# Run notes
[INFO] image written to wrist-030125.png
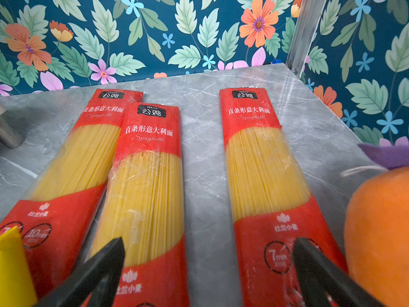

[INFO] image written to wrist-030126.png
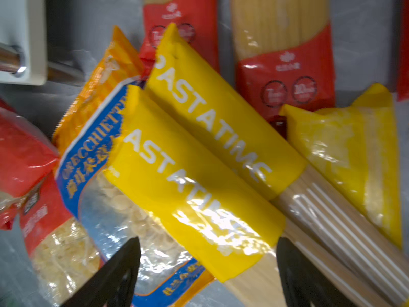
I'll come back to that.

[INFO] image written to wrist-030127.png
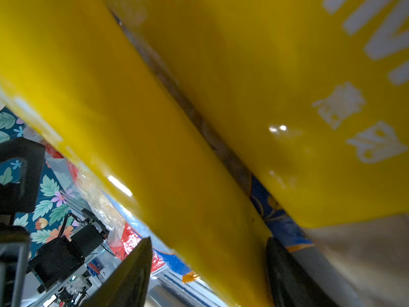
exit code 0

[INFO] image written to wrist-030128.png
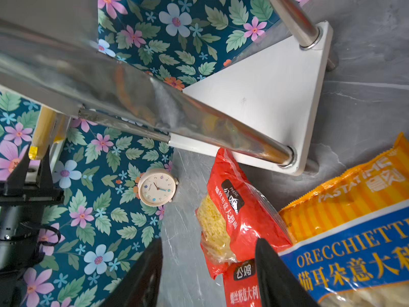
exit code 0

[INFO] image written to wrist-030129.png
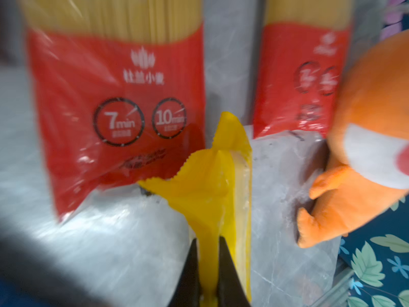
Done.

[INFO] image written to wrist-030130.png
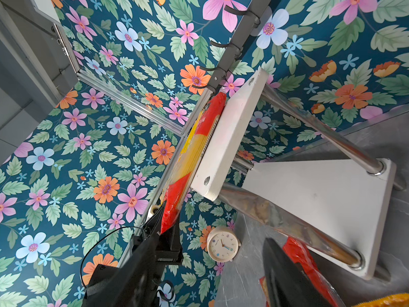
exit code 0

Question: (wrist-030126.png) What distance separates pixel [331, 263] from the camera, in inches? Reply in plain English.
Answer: About 4.7 inches.

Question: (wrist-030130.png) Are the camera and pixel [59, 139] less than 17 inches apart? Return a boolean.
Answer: False

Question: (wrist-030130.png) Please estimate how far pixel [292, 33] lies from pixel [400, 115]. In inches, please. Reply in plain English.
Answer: About 11.7 inches apart.

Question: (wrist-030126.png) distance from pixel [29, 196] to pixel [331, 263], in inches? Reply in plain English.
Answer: Roughly 14.4 inches.

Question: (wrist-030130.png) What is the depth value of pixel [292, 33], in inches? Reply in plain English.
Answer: About 14.6 inches from the camera.

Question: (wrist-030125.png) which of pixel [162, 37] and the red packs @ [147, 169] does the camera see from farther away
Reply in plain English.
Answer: Pixel [162, 37] is deeper.

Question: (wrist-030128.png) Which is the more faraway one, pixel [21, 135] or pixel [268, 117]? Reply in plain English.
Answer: It would be pixel [21, 135].

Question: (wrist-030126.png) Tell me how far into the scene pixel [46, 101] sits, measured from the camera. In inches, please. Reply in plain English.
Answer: That's 10.5 inches.

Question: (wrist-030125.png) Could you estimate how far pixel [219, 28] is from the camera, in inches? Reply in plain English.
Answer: About 14.7 inches.

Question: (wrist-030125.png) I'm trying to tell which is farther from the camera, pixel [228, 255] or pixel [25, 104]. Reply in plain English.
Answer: Pixel [25, 104], by depth.

